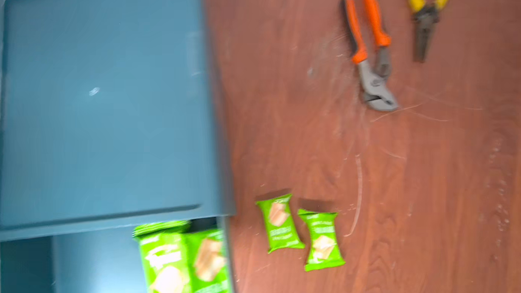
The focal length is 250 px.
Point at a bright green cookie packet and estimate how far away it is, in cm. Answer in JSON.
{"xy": [324, 257], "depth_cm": 35.4}
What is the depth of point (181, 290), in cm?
21.4
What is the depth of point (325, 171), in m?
0.39
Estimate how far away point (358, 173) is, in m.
0.39
